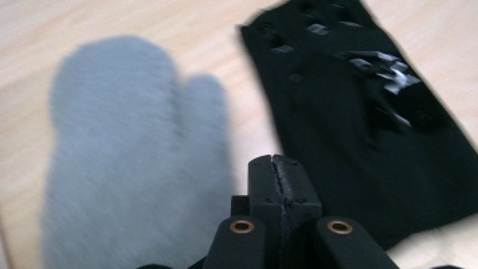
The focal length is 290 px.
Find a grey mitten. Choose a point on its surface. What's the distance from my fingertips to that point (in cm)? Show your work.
Where the fingertips would meet: at (272, 180), depth ~ 11.4 cm
Grey mitten: at (138, 193), depth ~ 16.5 cm
Forward = object depth - fingertip depth = 16.5 - 11.4 = 5.1 cm
Right of the fingertips ~ -7.1 cm
Down from the fingertips ~ 1.0 cm
Total distance = sqrt(forward**2 + right**2 + down**2) = sqrt(5.1**2 + (-7.1)**2 + 1.0**2) = 8.8 cm
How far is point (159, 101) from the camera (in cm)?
19.4
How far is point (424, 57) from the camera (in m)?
0.202
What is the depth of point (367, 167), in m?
0.155
